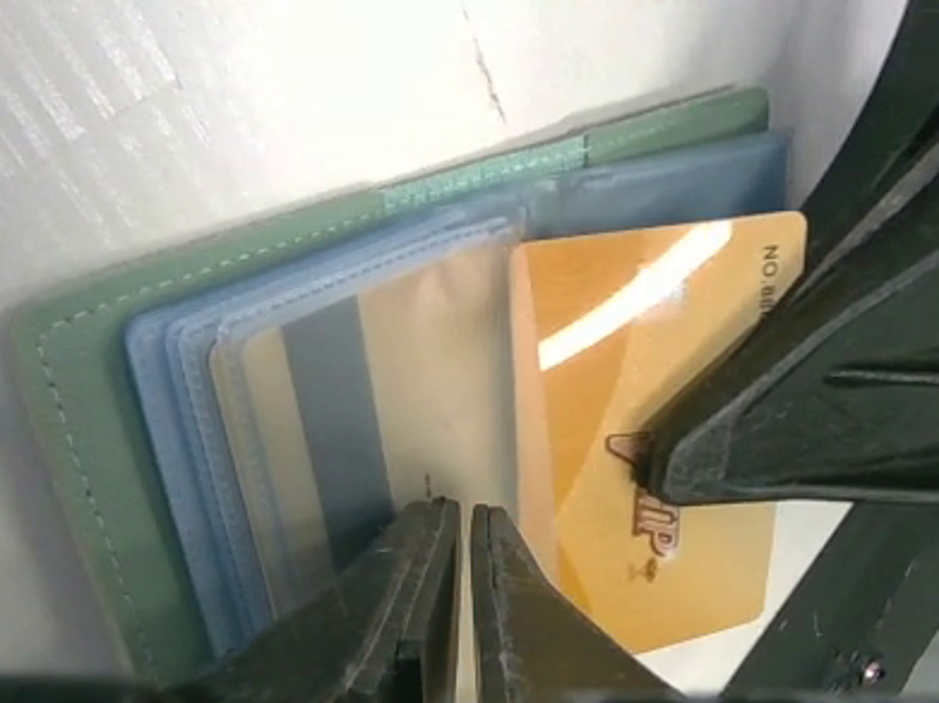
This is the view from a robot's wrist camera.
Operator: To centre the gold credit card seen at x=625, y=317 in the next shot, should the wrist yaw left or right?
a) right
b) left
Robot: a) right
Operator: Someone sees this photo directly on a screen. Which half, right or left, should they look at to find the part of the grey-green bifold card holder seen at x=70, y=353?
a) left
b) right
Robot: a) left
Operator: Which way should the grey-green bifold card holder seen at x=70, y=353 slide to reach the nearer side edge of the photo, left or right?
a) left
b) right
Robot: a) left
